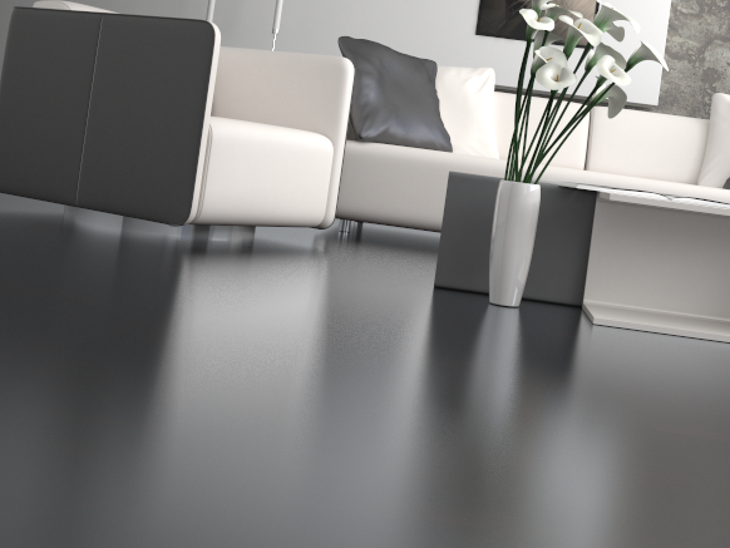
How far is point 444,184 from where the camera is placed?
14.6ft

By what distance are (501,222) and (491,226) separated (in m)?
0.22

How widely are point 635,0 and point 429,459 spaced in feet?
19.4

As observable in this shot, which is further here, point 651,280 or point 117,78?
point 117,78

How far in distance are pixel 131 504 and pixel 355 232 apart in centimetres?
366

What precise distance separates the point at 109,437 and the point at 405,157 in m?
3.33

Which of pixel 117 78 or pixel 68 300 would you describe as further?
pixel 117 78

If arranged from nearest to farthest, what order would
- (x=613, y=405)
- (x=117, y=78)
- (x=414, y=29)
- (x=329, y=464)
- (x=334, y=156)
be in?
(x=329, y=464) < (x=613, y=405) < (x=117, y=78) < (x=334, y=156) < (x=414, y=29)

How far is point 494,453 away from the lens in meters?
1.33

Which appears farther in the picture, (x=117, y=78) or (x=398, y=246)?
(x=398, y=246)

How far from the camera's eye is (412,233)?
5027 mm

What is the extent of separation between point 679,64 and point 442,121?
2.75 m

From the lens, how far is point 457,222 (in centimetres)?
296

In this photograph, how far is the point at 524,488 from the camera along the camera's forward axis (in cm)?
120

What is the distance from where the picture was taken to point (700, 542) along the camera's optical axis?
1086 mm

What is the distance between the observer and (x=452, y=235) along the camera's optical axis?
297 cm

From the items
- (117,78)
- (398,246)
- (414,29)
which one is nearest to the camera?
(117,78)

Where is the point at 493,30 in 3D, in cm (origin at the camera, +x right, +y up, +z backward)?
(80, 152, -677)

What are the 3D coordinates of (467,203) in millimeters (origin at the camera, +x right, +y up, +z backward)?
(274, 188, -2954)

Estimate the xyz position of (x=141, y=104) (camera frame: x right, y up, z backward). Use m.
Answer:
(-0.67, 0.51, -3.36)

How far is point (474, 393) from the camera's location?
1665mm

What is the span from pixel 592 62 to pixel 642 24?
13.9 feet

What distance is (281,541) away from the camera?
3.17ft
